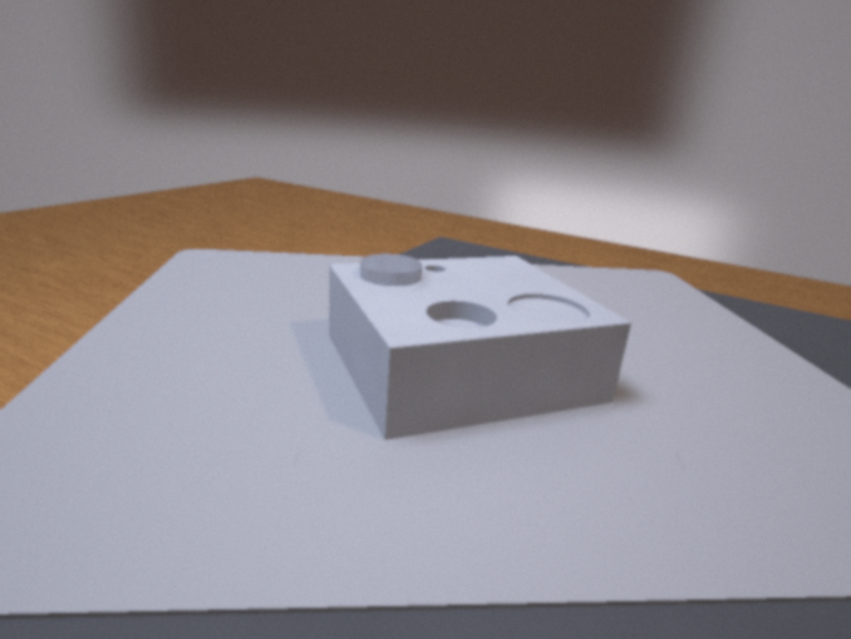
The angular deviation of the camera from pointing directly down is 67 deg.
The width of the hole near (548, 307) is 2.0 inches.
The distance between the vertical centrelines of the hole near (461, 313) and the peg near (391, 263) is 3.0 inches.
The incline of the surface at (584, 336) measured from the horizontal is 89 deg.
